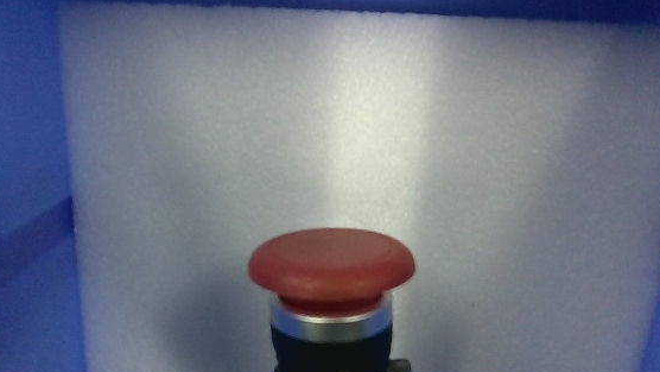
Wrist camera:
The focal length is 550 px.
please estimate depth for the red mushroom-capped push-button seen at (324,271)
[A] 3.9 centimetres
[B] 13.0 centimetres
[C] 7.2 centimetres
[B]
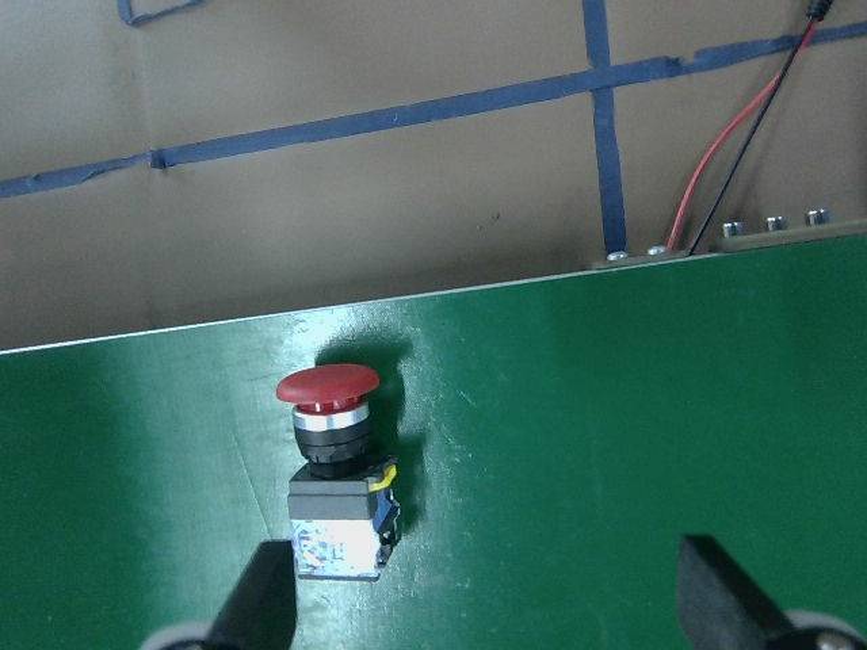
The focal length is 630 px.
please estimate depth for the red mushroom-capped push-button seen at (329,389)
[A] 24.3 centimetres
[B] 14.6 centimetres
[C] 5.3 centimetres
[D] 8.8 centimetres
[A]
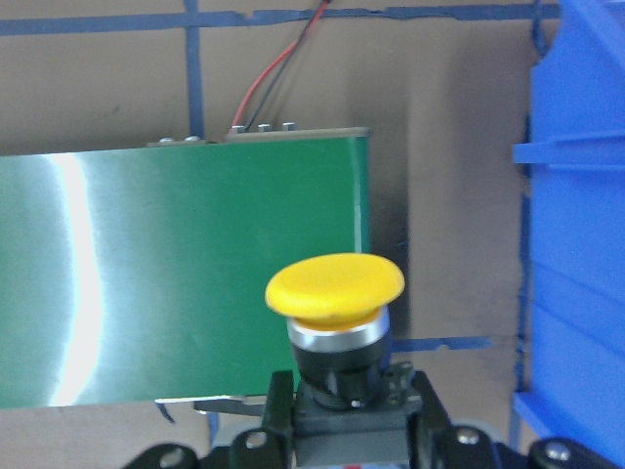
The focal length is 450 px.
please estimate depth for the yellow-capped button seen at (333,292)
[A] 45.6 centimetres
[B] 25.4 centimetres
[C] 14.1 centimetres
[C]
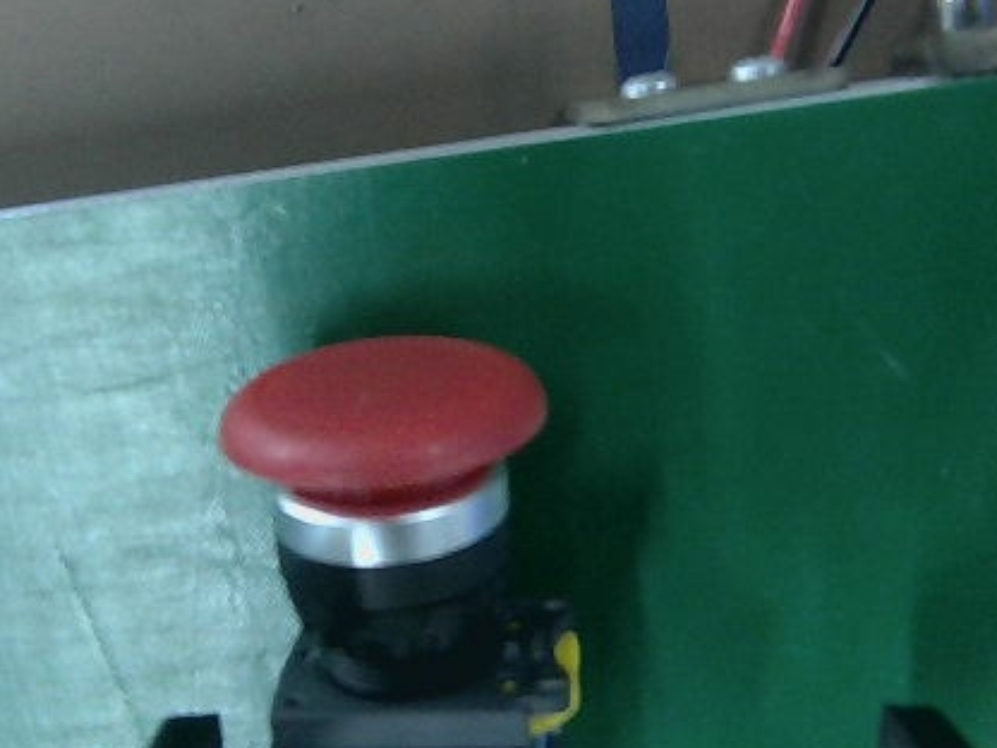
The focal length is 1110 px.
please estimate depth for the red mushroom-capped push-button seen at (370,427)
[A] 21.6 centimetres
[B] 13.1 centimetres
[B]
